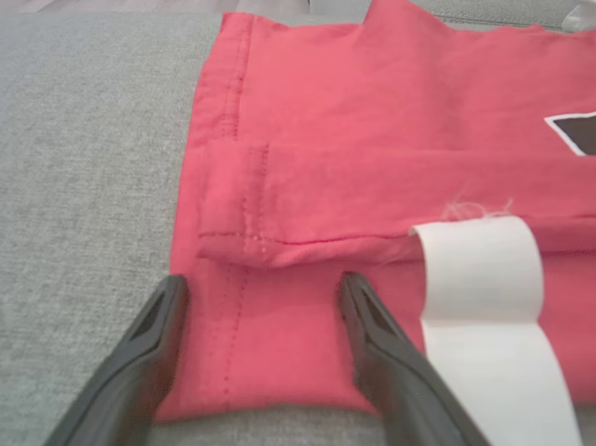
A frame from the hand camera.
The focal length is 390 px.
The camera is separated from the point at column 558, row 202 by eleven centimetres.
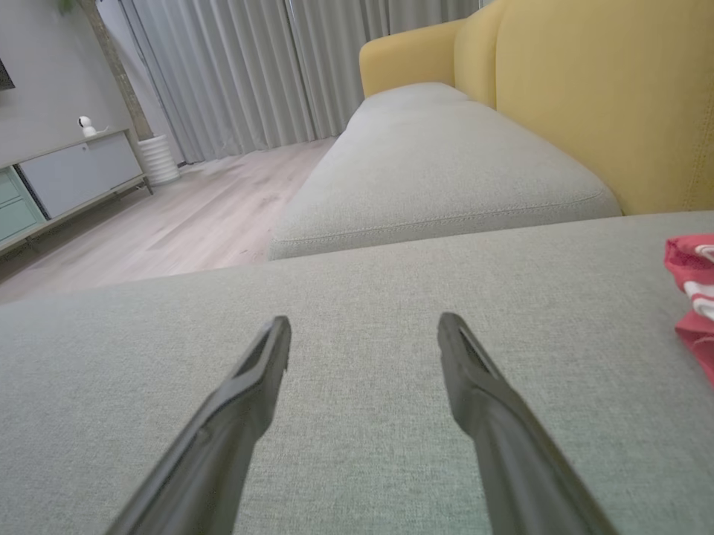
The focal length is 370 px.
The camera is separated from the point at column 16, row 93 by two hundred sixteen centimetres.
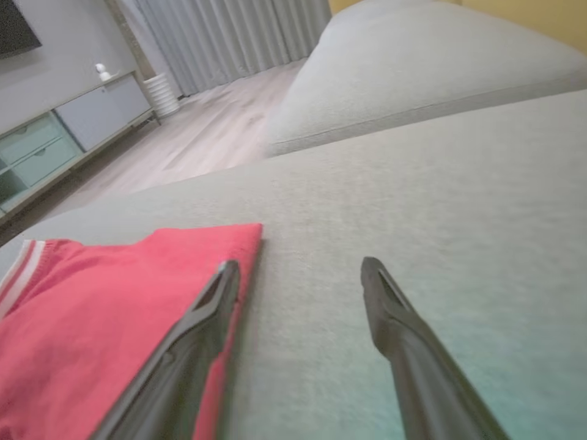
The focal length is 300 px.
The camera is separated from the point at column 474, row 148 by twenty-four centimetres.
